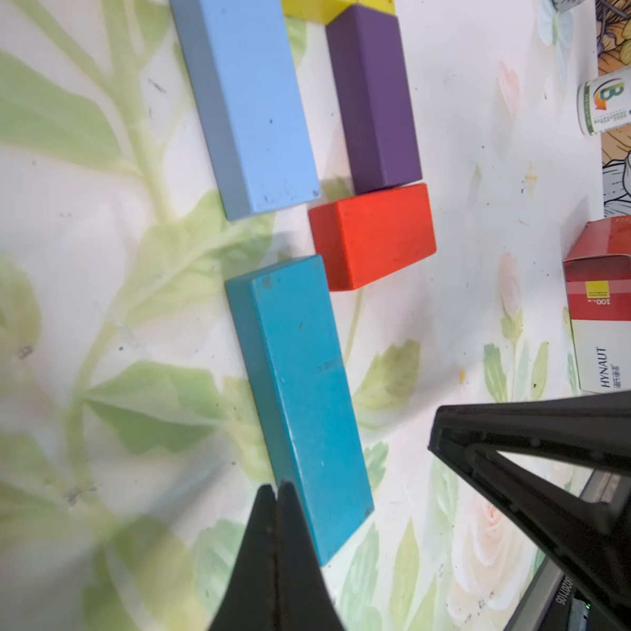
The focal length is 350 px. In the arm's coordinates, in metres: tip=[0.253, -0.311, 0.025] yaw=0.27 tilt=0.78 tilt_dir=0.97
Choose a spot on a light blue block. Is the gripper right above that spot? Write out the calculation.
Light blue block: pixel (233, 33)
Where the gripper would land: (241, 477)
Gap right in the picture ≈ -0.009 m
Gap up in the picture ≈ 0.120 m
Picture right, in the arm's axes = (cos(yaw), sin(yaw)) = (cos(0.27), sin(0.27)) = (0.964, 0.267)
Picture up, in the arm's axes = (-sin(yaw), cos(yaw)) = (-0.267, 0.964)
Move = gap right · picture right + gap up · picture up = -0.009 · (0.964, 0.267) + 0.120 · (-0.267, 0.964) = (-0.041, 0.113) m
Goal = tip + move = (0.253, -0.311) + (-0.041, 0.113) = (0.212, -0.198) m
Distance to move = √((-0.041)² + 0.113²) = 0.120 m
Lined up (within 0.02 m)? 0.120 ≥ 0.02, so no
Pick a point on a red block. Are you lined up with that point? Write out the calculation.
Red block: pixel (373, 233)
Where the gripper would land: (241, 477)
Gap right in the picture ≈ 0.049 m
Gap up in the picture ≈ 0.076 m
Picture right, in the arm's axes = (cos(yaw), sin(yaw)) = (cos(0.27), sin(0.27)) = (0.964, 0.267)
Picture up, in the arm's axes = (-sin(yaw), cos(yaw)) = (-0.267, 0.964)
Move = gap right · picture right + gap up · picture up = 0.049 · (0.964, 0.267) + 0.076 · (-0.267, 0.964) = (0.027, 0.086) m
Goal = tip + move = (0.253, -0.311) + (0.027, 0.086) = (0.280, -0.225) m
Distance to move = √(0.027² + 0.086²) = 0.090 m
Lined up (within 0.02 m)? 0.090 ≥ 0.02, so no
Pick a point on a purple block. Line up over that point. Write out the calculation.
Purple block: pixel (362, 33)
Where the gripper would land: (241, 477)
Gap right in the picture ≈ 0.045 m
Gap up in the picture ≈ 0.143 m
Picture right, in the arm's axes = (cos(yaw), sin(yaw)) = (cos(0.27), sin(0.27)) = (0.964, 0.267)
Picture up, in the arm's axes = (-sin(yaw), cos(yaw)) = (-0.267, 0.964)
Move = gap right · picture right + gap up · picture up = 0.045 · (0.964, 0.267) + 0.143 · (-0.267, 0.964) = (0.005, 0.150) m
Goal = tip + move = (0.253, -0.311) + (0.005, 0.150) = (0.258, -0.161) m
Distance to move = √(0.005² + 0.150²) = 0.150 m
Lined up before moving (within 0.02 m)? 0.150 ≥ 0.02, so no
